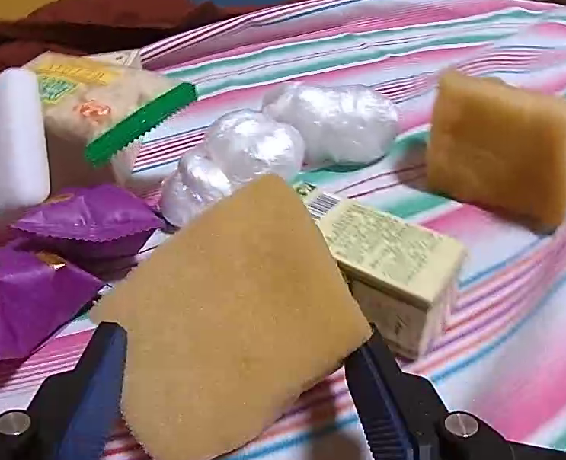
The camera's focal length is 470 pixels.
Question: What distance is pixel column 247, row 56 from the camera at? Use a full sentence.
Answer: The range from the camera to pixel column 247, row 56 is 37.3cm.

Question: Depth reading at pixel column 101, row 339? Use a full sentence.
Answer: From the viewpoint of this photo, pixel column 101, row 339 is 10.6cm away.

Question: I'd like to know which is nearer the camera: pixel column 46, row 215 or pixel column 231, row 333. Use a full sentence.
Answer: Comparing pixel column 46, row 215 with pixel column 231, row 333, the nearer to the camera is pixel column 231, row 333.

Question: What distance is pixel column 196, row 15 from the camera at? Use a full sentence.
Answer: Looking through the camera, pixel column 196, row 15 is about 43.3cm away.

